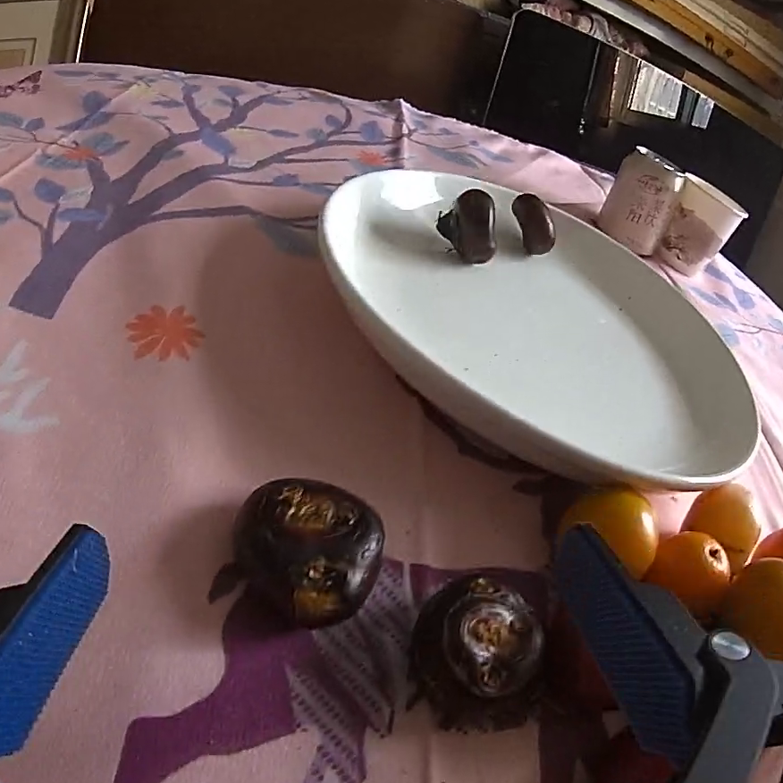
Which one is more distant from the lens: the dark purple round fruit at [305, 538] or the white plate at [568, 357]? The white plate
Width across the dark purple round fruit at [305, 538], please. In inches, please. 1.7 in
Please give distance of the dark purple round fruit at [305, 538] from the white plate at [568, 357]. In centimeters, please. 19.0 cm
